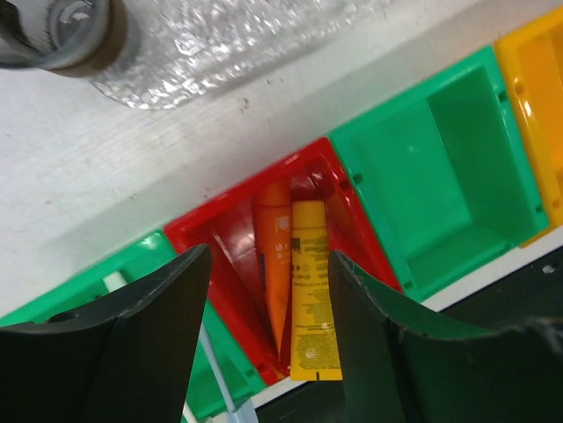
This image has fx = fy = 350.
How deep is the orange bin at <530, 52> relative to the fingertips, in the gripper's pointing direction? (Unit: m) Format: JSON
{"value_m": 0.220}
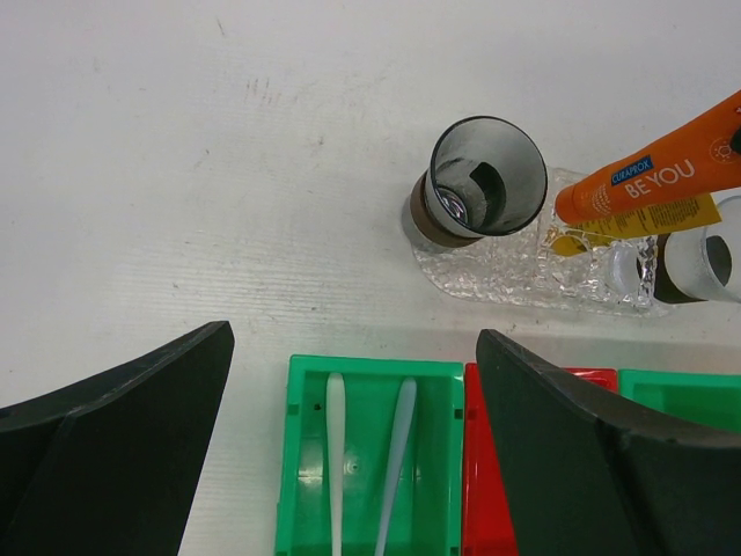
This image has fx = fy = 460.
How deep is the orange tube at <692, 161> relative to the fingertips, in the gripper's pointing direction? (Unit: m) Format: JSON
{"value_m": 0.116}
